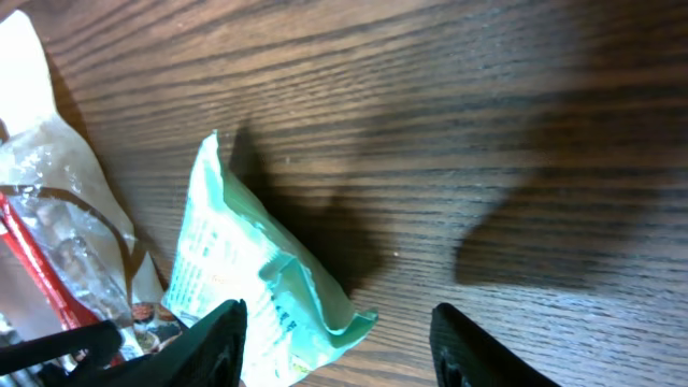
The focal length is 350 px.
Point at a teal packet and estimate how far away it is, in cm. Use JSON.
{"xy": [242, 261], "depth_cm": 10.7}
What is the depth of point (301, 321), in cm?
10.4
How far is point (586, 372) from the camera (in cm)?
9.6
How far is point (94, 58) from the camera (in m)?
0.14
